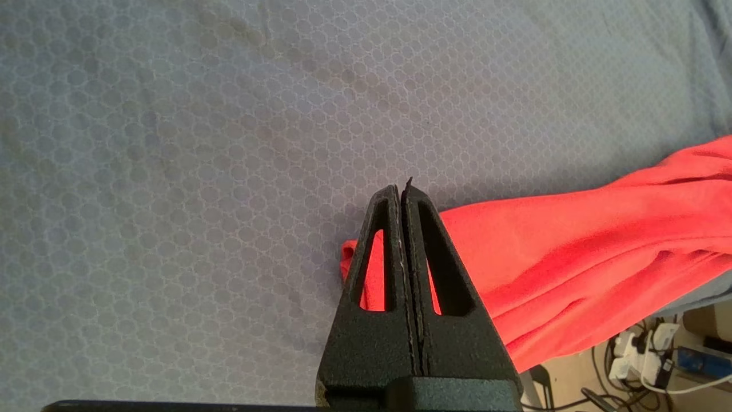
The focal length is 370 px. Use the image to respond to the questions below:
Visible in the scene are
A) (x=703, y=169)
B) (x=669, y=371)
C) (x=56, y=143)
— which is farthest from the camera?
(x=669, y=371)

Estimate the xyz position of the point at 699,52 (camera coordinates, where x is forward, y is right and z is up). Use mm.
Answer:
(343, 307, 147)

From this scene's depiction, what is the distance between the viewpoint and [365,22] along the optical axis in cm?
19.7

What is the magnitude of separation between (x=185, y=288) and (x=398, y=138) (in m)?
0.129

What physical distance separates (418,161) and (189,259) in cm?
12.7

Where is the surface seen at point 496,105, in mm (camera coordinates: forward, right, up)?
(228, 79, 65)

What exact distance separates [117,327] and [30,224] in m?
0.053

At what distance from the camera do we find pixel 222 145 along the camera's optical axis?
17.0 cm

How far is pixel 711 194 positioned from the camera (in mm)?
286

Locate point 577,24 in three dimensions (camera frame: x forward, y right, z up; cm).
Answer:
(26.7, 15.1, 13.5)

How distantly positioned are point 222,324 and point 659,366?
137.3 centimetres

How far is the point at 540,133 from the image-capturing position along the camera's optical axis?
23.9 centimetres

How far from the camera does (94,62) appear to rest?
151 mm

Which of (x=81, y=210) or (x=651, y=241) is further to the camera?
(x=651, y=241)

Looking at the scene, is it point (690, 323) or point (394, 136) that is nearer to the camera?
point (394, 136)

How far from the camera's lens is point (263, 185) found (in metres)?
0.177

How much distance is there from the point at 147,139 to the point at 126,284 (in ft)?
0.203

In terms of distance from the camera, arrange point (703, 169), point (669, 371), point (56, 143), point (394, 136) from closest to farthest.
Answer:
1. point (56, 143)
2. point (394, 136)
3. point (703, 169)
4. point (669, 371)

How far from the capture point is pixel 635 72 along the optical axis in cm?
30.2

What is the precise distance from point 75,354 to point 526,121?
262mm

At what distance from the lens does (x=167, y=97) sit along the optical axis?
0.528ft

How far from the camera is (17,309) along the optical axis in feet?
0.476

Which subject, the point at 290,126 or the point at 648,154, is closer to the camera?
the point at 290,126
